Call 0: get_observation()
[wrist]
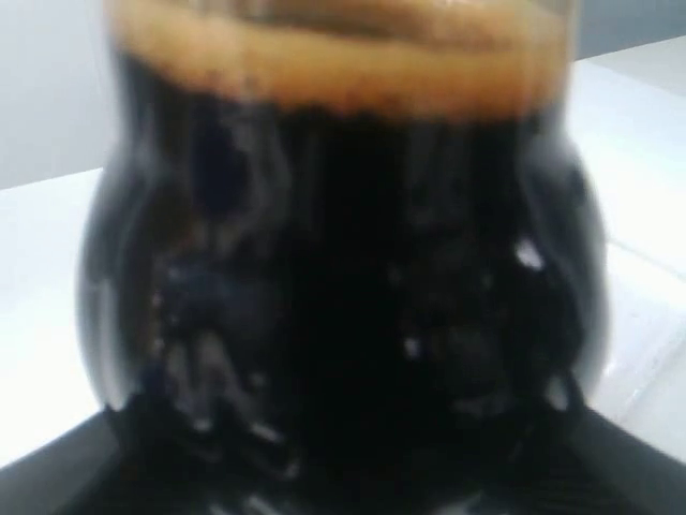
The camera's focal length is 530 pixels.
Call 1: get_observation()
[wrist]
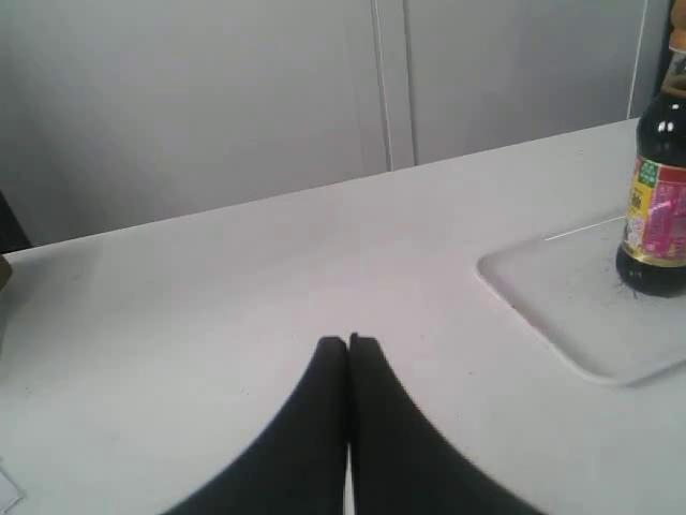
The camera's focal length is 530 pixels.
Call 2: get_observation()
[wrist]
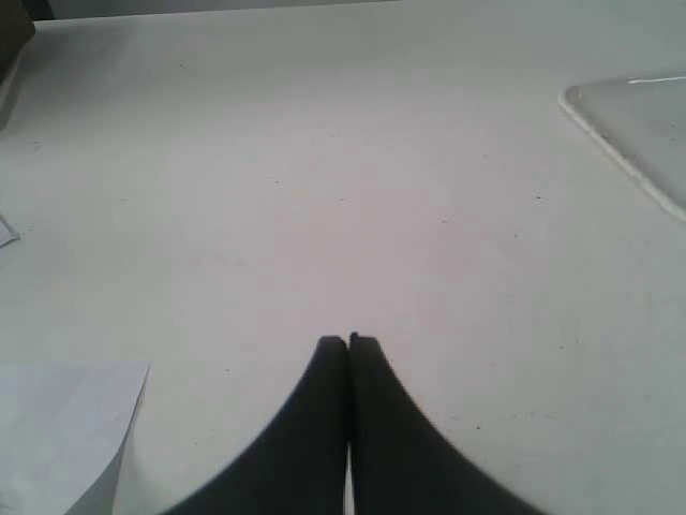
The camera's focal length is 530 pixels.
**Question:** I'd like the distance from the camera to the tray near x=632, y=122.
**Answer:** 435 mm

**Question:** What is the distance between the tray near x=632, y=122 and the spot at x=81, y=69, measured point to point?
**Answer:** 521 mm

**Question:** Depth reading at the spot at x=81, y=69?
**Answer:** 545 mm

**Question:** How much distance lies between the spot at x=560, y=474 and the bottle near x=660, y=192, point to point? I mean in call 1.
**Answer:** 234 mm

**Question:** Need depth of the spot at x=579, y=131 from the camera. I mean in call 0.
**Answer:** 627 mm

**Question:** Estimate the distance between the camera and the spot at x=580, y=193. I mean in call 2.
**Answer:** 371 mm

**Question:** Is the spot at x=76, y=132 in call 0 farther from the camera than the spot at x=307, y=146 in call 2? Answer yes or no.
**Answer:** yes

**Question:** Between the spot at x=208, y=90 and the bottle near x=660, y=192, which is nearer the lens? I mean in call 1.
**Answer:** the bottle near x=660, y=192

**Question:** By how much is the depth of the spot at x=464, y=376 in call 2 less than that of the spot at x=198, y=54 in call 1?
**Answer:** 730 mm

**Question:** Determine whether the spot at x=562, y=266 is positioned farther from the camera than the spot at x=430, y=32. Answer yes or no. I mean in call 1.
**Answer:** no

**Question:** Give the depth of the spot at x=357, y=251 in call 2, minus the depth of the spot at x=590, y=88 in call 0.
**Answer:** -407 mm

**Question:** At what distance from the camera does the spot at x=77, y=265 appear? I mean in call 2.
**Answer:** 336 mm

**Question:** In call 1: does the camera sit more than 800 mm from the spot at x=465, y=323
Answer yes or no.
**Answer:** no

